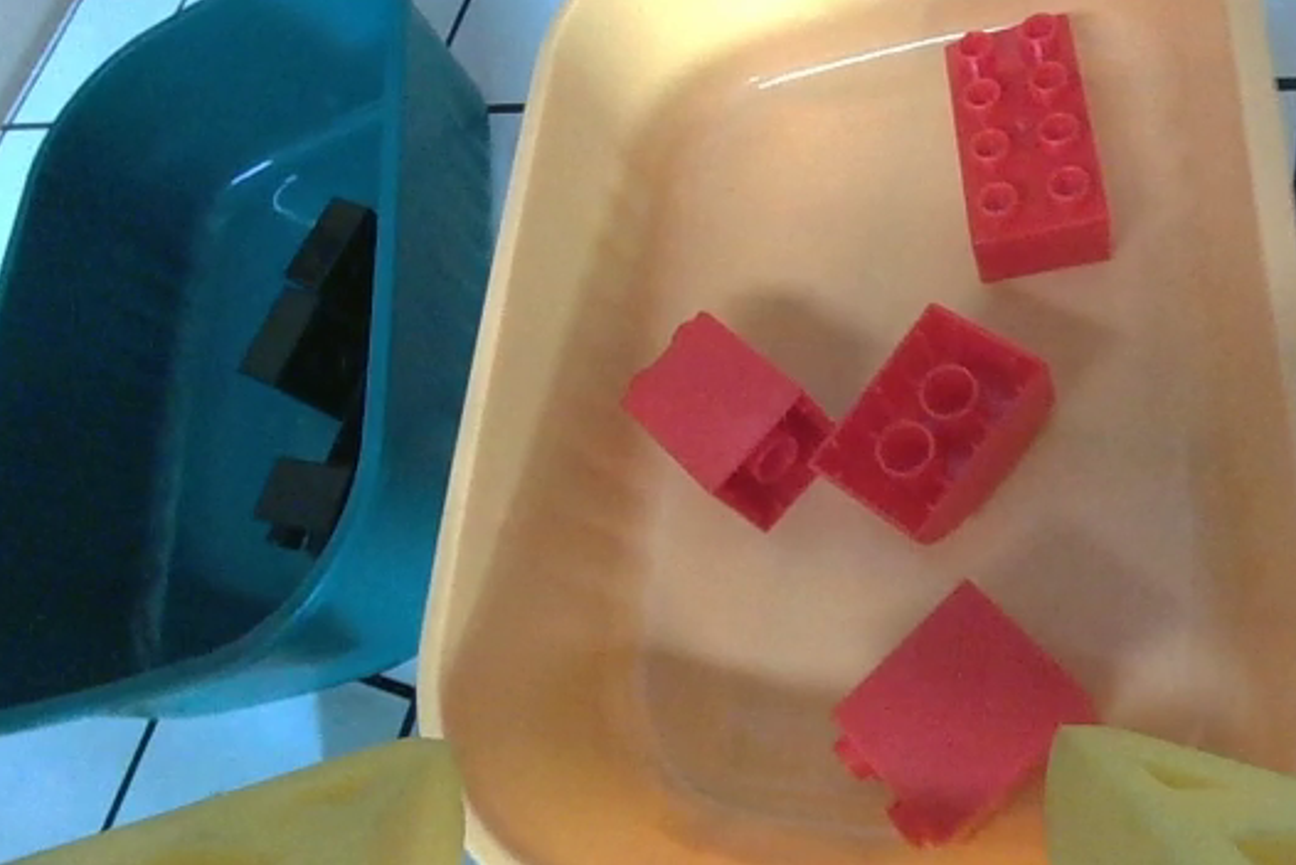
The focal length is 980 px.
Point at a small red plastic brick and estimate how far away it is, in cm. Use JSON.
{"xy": [740, 427], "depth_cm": 22.2}
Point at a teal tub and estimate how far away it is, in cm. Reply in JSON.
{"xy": [112, 575], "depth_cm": 31.6}
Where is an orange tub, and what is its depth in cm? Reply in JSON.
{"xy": [740, 156], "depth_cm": 29.0}
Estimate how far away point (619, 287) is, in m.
0.265
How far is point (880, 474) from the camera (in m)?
0.214
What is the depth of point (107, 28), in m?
0.507
